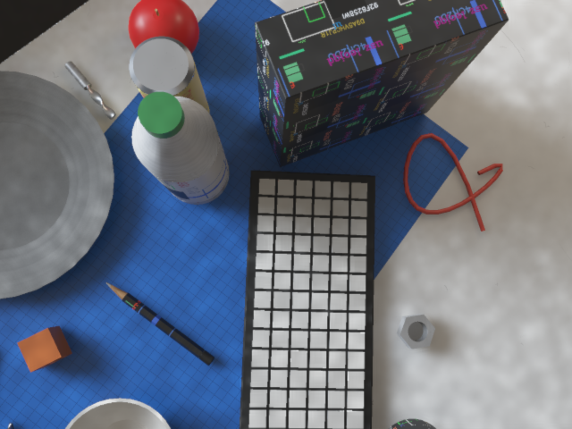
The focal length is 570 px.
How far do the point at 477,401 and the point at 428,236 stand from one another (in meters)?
0.177

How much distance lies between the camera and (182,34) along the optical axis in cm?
56.5

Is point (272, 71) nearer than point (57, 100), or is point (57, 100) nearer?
point (272, 71)

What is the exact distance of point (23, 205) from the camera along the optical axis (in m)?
0.588

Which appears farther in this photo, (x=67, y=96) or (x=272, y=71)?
(x=67, y=96)

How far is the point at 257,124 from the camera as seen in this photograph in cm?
61.0

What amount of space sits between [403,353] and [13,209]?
42.0 cm

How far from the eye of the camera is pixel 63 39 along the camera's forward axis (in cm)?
61.7

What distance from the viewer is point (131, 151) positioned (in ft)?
1.977

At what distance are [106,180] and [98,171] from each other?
0.014 metres

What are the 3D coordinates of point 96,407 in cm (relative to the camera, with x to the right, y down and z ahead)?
(-17.3, 17.7, 53.4)

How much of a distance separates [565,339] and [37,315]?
542 millimetres

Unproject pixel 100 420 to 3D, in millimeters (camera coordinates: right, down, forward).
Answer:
(-176, 196, 555)

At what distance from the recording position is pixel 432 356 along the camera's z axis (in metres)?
0.584

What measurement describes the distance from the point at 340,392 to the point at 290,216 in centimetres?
18.1

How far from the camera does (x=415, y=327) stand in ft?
1.927

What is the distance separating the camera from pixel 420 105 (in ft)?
1.872

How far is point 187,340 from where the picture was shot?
570 millimetres

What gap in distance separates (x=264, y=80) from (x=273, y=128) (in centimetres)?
6.5

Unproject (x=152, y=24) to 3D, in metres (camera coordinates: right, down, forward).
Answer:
(-0.128, -0.182, 0.556)
